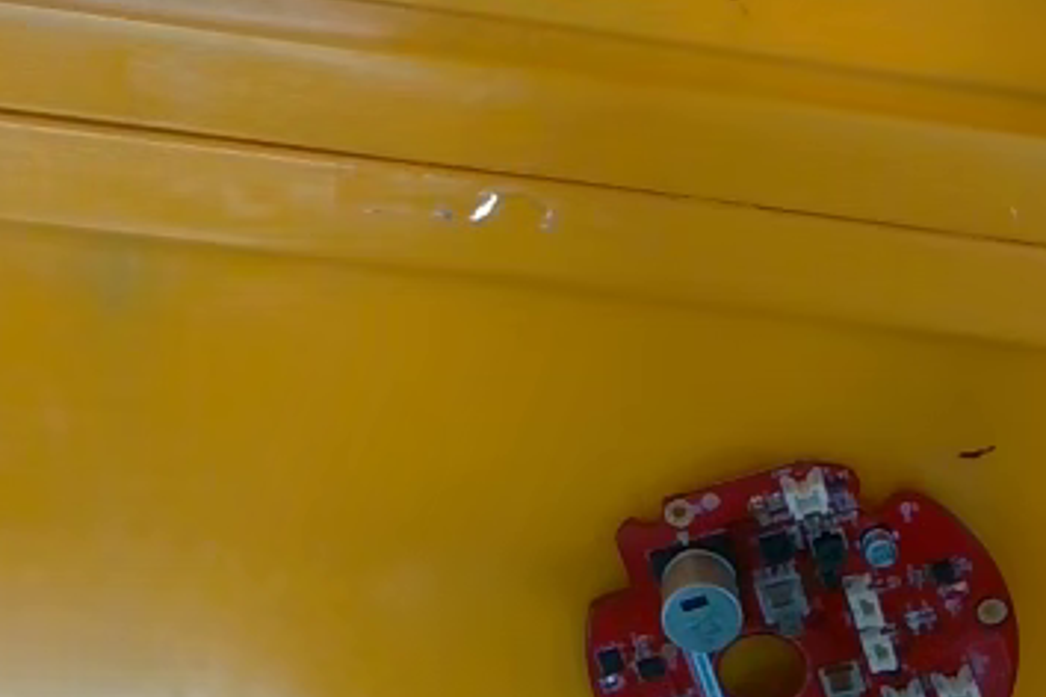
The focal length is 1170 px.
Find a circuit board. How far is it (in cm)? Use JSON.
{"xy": [740, 642], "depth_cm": 25.6}
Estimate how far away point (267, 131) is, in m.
0.161
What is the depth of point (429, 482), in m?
0.247
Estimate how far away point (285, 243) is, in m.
0.166
